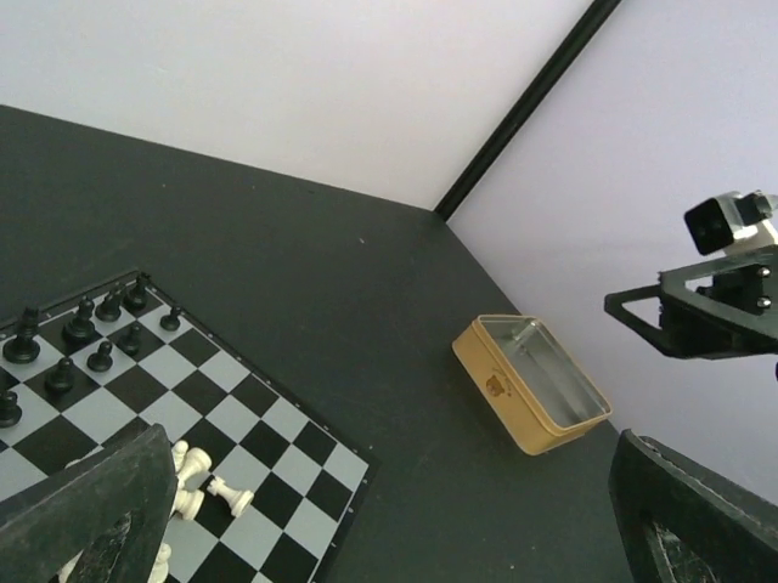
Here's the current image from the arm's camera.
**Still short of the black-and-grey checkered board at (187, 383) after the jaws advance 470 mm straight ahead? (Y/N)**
N

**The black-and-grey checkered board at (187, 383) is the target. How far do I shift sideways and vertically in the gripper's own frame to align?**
160 mm to the left / 147 mm down

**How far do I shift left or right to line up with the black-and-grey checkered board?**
160 mm to the left

